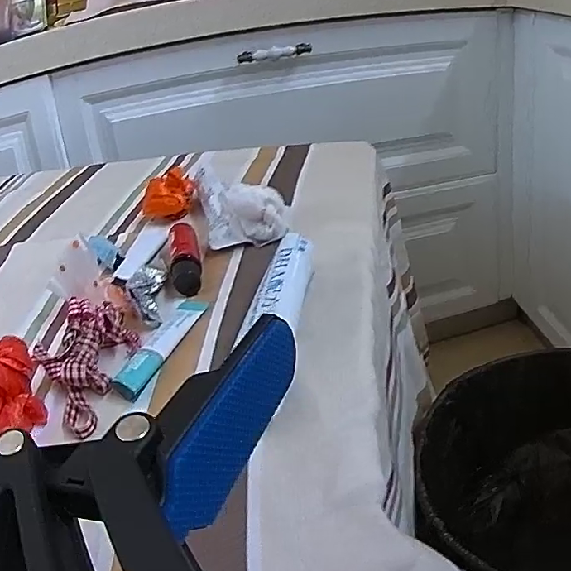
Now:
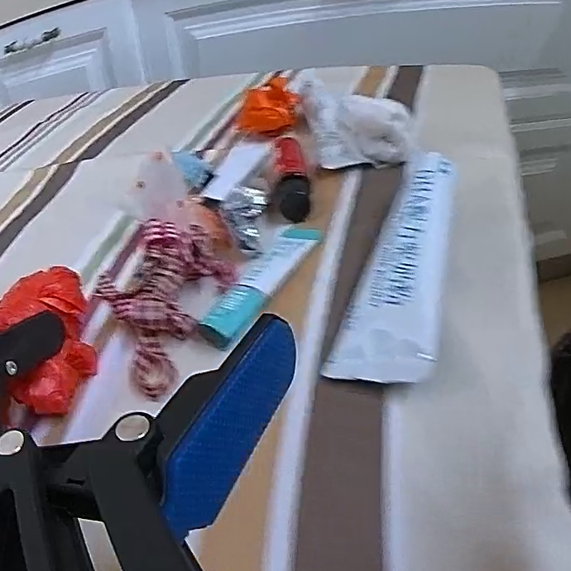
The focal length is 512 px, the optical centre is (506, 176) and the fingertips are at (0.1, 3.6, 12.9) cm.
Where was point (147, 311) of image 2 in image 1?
[73, 372]
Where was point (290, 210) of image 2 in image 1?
[183, 287]
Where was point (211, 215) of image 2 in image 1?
[121, 292]
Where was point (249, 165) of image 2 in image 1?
[153, 248]
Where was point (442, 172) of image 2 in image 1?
[299, 250]
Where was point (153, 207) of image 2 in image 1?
[73, 287]
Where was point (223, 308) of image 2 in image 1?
[130, 368]
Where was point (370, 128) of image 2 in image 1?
[248, 212]
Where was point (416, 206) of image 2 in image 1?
[276, 280]
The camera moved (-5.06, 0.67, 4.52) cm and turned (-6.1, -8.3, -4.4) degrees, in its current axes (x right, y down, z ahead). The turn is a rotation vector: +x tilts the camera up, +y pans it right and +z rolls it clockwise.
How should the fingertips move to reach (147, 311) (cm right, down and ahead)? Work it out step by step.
Same point in image 1: (73, 372)
Lens distortion: too large to triangulate
Estimated depth ≈ 17.0 cm
Right of the camera ≈ -15.1 cm
Down from the camera ≈ 5.7 cm
Offset = (right, down, depth) − fingertips = (-15.1, 5.7, 17.0) − (0.1, 3.6, 12.9) = (-15.2, 2.1, 4.1) cm
If I closed now, would that point be between the fingertips? no
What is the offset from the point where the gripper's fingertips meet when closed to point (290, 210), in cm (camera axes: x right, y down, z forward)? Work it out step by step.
Same point in image 1: (183, 287)
Lens distortion: too large to triangulate
Estimated depth ≈ 26.0 cm
Right of the camera ≈ -11.7 cm
Down from the camera ≈ 1.9 cm
Offset = (right, down, depth) − fingertips = (-11.7, 1.9, 26.0) − (0.1, 3.6, 12.9) = (-11.8, -1.7, 13.1) cm
If I closed now, would that point be between the fingertips? no
